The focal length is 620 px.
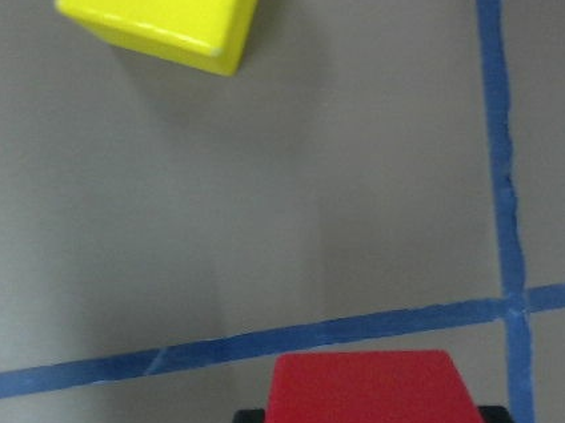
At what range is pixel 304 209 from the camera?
23.2 cm

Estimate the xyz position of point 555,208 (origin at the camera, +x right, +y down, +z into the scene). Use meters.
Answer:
(0.104, -0.001, 0.231)

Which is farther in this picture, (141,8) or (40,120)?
(40,120)

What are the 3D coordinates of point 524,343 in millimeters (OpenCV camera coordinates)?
(94, 52, 235)

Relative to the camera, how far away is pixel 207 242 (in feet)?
0.77

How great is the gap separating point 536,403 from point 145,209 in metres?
0.17

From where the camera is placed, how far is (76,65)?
0.752ft

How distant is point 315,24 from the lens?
0.745 feet

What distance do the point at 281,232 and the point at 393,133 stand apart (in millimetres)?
56

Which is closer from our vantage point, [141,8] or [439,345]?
[141,8]

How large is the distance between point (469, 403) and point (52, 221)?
0.16 m

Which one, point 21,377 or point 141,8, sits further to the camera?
point 21,377

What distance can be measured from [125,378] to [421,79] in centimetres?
15.9

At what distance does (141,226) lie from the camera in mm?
233

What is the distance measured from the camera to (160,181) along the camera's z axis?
23.2cm

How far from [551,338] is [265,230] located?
0.12m

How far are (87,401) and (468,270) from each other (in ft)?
0.50

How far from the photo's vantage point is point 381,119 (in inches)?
9.03

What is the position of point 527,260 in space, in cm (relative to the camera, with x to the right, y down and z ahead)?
(9.4, 1.9, 23.3)

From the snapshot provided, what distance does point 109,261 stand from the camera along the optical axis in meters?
0.23

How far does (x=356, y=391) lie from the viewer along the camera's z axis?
145 mm
